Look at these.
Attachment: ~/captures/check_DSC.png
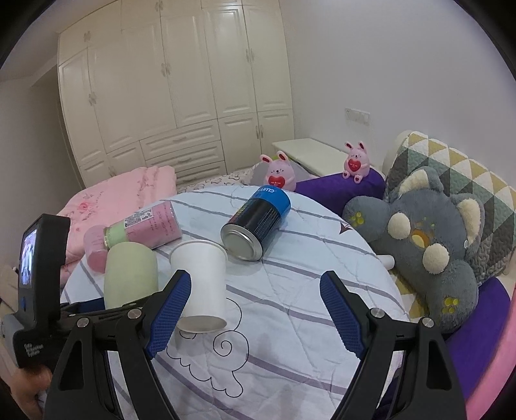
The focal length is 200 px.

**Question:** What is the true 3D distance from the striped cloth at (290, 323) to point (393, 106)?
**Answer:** 115.3 cm.

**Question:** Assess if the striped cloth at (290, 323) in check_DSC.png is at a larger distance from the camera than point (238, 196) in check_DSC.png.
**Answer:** No.

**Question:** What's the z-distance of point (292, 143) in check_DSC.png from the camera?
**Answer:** 162.5 cm.

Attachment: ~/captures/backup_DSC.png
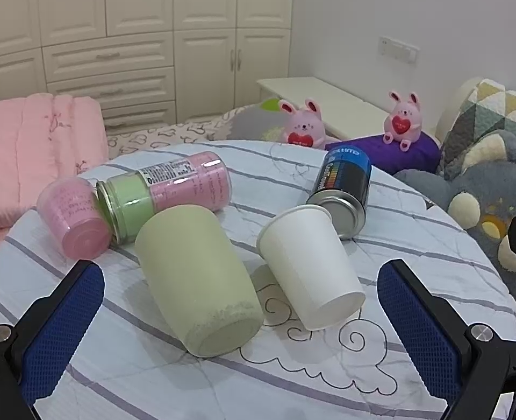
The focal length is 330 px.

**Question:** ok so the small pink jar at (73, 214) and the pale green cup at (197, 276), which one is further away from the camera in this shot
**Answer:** The small pink jar.

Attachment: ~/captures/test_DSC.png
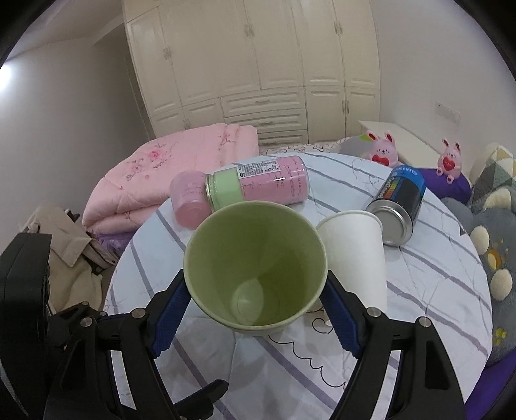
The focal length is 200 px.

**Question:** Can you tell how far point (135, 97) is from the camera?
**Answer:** 242.4 cm.

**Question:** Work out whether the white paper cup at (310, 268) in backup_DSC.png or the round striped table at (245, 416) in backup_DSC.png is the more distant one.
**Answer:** The white paper cup.

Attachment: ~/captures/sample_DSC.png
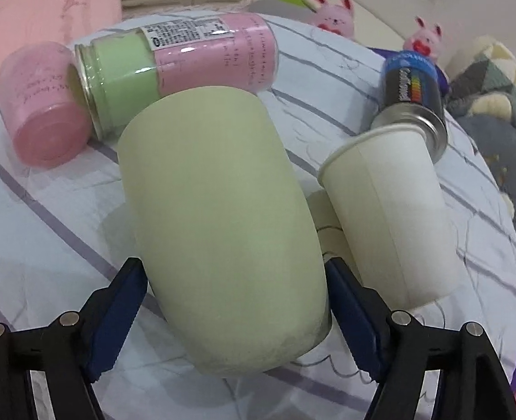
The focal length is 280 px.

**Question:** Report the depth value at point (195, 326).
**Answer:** 8.7 cm.

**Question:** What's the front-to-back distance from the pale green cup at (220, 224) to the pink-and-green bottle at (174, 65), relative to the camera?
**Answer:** 5.4 cm.

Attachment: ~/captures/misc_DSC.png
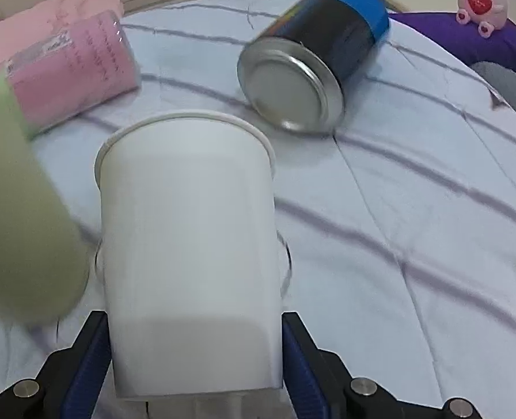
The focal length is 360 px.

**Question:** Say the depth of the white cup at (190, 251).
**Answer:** 9.5 cm.

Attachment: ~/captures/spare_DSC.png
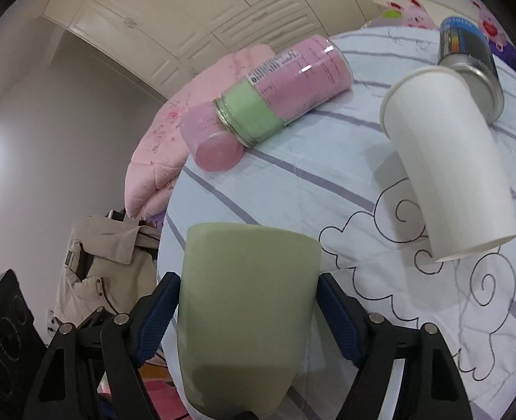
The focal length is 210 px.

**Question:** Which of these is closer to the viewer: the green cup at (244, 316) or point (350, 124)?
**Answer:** The green cup at (244, 316).

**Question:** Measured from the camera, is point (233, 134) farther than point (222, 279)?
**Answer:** Yes.

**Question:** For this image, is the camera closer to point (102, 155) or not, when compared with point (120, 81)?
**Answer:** Yes.

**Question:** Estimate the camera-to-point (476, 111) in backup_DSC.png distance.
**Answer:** 82.6 cm.

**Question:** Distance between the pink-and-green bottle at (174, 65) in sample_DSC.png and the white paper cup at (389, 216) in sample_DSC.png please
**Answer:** 14.2 cm.

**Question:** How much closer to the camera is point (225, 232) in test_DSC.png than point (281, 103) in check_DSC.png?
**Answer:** 165.6 cm.

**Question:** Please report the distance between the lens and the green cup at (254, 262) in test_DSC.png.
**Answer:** 15.5 cm.

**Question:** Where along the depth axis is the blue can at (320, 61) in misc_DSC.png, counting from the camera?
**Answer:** 16.2 cm.

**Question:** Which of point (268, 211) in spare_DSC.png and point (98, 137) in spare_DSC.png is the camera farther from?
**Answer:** Point (98, 137) in spare_DSC.png.

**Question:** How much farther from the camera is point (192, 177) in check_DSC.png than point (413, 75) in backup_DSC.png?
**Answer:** 71.7 cm.

